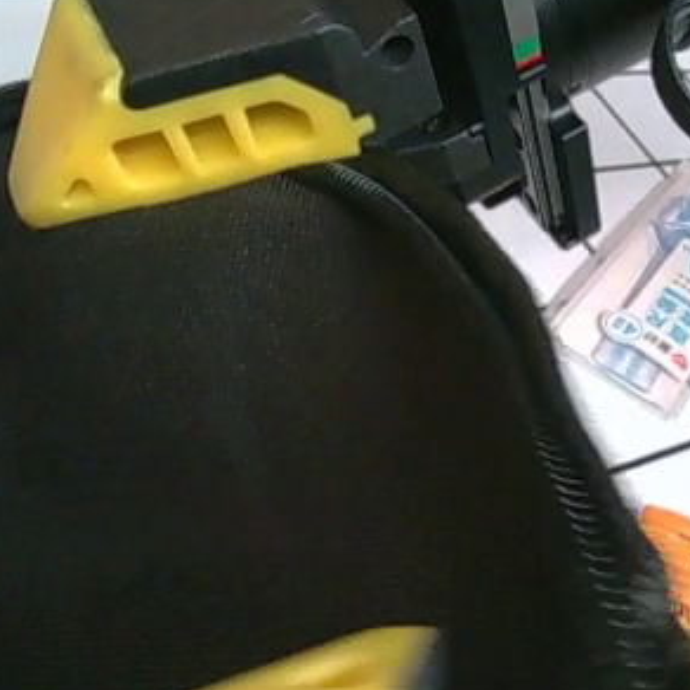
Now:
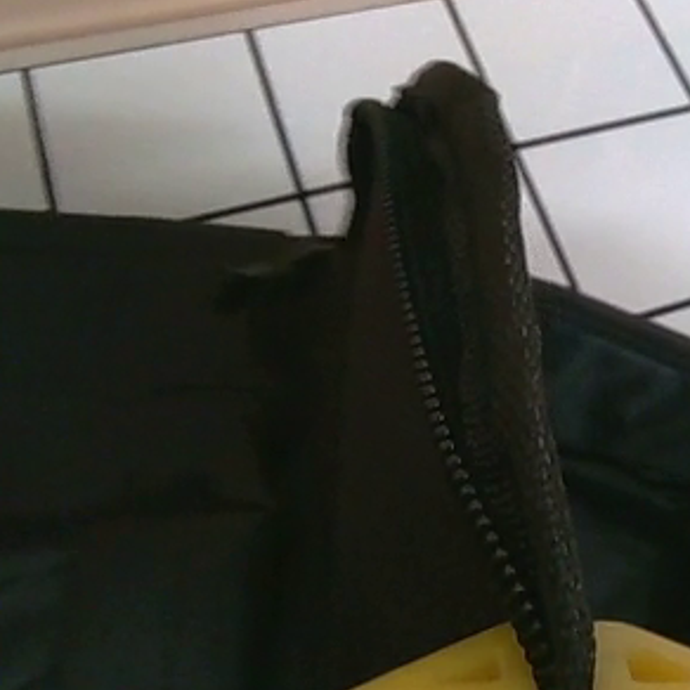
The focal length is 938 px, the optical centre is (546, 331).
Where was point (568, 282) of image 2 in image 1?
hidden
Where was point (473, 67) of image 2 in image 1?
hidden
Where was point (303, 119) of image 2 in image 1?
hidden
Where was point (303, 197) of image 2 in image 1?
hidden
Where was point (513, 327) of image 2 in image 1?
moved
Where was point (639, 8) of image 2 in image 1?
hidden
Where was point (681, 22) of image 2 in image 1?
hidden
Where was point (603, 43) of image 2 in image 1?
hidden
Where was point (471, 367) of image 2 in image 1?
moved
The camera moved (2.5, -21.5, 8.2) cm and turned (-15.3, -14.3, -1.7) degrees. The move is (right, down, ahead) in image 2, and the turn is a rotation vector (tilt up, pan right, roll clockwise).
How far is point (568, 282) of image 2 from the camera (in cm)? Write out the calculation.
In image 1: hidden, so can't triangulate
Estimated depth ≈ 41.3 cm
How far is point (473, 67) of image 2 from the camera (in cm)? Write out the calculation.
In image 1: hidden, so can't triangulate
Estimated depth ≈ 45.8 cm
